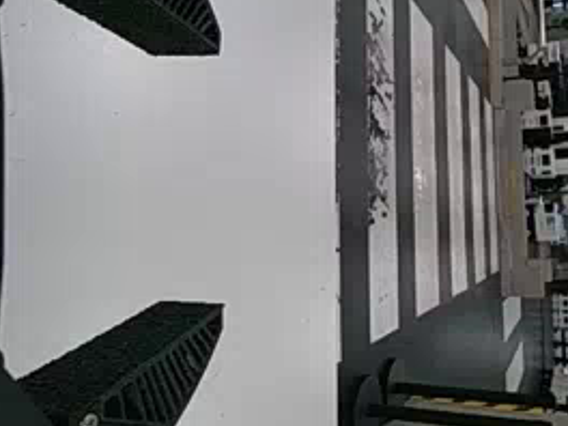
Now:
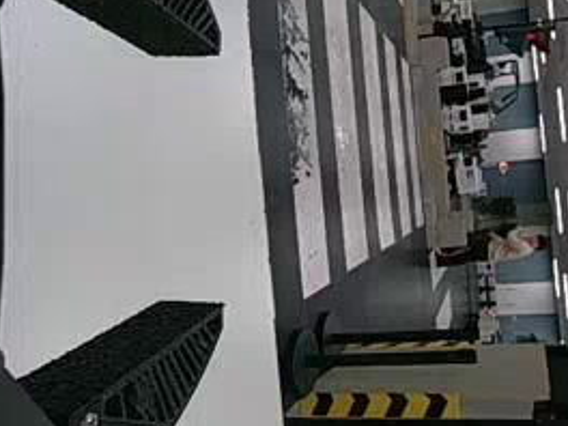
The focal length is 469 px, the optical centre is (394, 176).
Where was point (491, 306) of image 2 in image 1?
[567, 364]
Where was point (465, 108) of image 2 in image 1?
[549, 152]
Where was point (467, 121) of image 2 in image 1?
[550, 165]
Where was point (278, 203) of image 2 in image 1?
[352, 243]
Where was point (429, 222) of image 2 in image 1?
[504, 269]
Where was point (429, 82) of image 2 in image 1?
[511, 125]
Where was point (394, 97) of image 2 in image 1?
[475, 139]
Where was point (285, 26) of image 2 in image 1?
[372, 69]
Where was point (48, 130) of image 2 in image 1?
[115, 203]
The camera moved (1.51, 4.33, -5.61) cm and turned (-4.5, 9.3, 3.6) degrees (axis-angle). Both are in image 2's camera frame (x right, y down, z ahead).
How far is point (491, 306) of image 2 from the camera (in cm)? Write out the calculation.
Same point in image 1: (567, 364)
Lens distortion: small
Without the rotation = (567, 364) rotated by (4.5, -9.3, -3.6) degrees = (491, 307)
Parallax in y = 307 - 306 = 1 px, too small to triangulate
Estimated depth: about 1294.3 cm
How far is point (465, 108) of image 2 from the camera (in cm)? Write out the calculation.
Same point in image 1: (549, 152)
Lens distortion: small
Without the rotation = (549, 152) rotated by (4.5, -9.3, -3.6) degrees = (466, 109)
Parallax in x = 466 - 465 = 1 px, too small to triangulate
Estimated depth: about 940.2 cm
